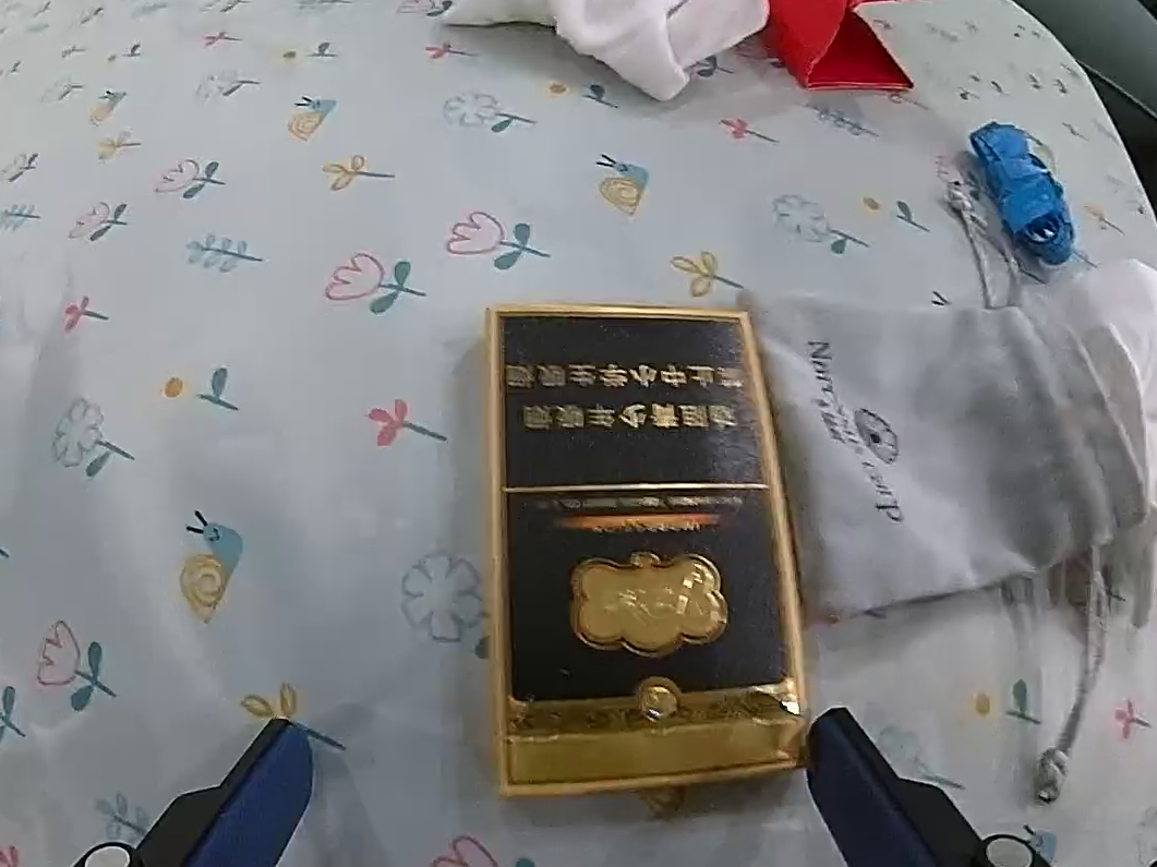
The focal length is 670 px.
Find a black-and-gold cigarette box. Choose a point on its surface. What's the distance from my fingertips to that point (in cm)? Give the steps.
Where the fingertips would meet: pixel (553, 706), depth ≈ 13.1 cm
Black-and-gold cigarette box: pixel (646, 605), depth ≈ 11.2 cm
Ahead = object depth − fingertip depth = 11.2 − 13.1 = -1.9 cm
Right of the fingertips ≈ 1.6 cm
Down from the fingertips ≈ -2.2 cm
Total distance = √(ahead² + right² + down²) = √((-1.9)² + 1.6² + (-2.2)²) = 3.3 cm
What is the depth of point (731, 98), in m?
0.171
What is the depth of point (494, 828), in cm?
11.1
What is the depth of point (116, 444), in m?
0.128
